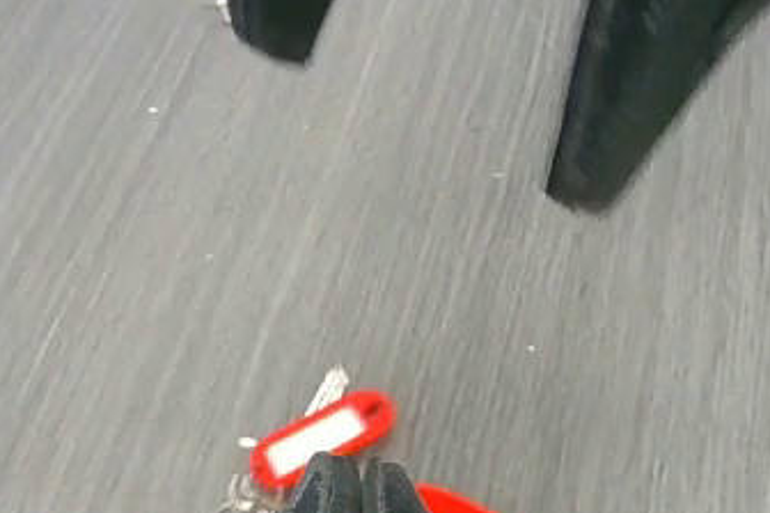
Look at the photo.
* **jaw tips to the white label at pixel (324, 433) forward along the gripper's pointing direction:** 3.2 inches
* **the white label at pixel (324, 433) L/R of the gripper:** left
